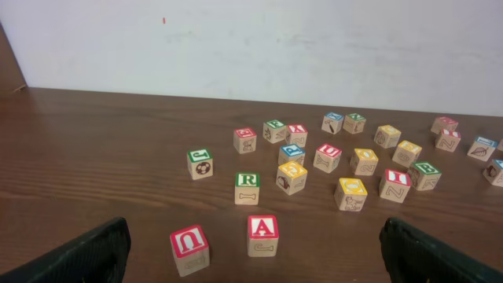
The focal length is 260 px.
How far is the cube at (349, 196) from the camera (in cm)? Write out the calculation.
True size ≈ 4.1 cm
Edge pixels: (349, 211), (351, 179)
Size in pixels = √((351 − 349)² + (211 − 179)²) = 32 px
Distance from the camera = focal length × true size ÷ size in pixels = 260 × 4.1 ÷ 32 = 33.3 cm
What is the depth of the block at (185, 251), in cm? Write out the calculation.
True size ≈ 3.2 cm
Edge pixels: (173, 256), (207, 244)
Size in pixels = √((207 − 173)² + (256 − 244)²) = 36 px
Distance from the camera = focal length × true size ÷ size in pixels = 260 × 3.2 ÷ 36 = 23.1 cm
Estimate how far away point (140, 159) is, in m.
0.395
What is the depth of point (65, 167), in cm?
36.8
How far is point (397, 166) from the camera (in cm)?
42.1
